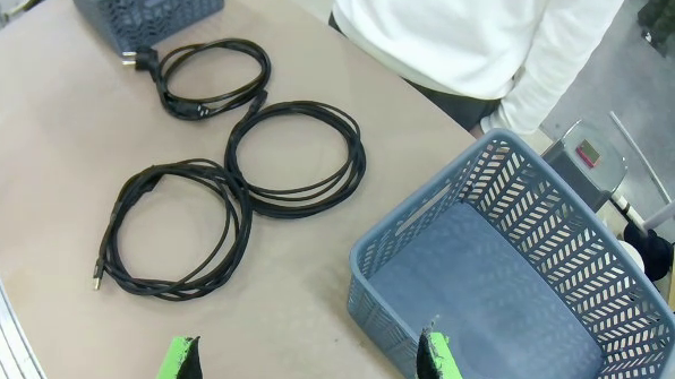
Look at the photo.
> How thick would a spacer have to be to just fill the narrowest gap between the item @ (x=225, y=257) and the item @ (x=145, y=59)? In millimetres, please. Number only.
49
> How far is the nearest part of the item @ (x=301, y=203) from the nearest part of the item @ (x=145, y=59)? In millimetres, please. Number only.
24
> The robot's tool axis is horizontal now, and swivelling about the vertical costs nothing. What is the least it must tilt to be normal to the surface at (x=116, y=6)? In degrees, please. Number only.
5
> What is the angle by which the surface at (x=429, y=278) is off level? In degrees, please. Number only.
1
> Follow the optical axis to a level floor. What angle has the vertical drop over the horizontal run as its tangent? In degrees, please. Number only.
59
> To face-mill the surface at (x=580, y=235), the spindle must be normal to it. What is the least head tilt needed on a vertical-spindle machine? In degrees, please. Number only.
86
